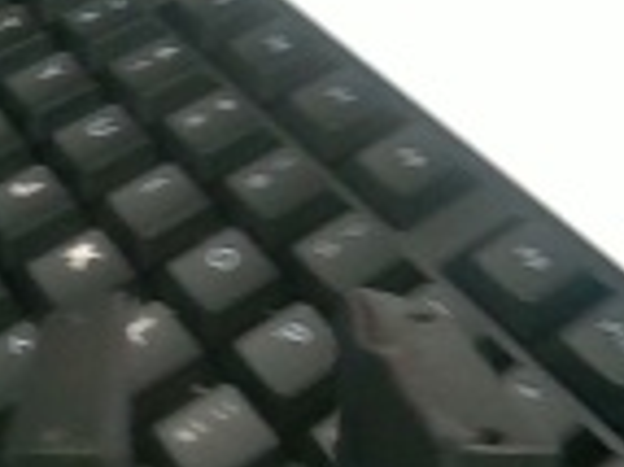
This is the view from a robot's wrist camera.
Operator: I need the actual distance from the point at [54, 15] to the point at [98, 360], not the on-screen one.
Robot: around 13.3 centimetres
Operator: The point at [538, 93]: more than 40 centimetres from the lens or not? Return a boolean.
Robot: false
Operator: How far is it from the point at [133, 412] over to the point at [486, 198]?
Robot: around 7.3 centimetres
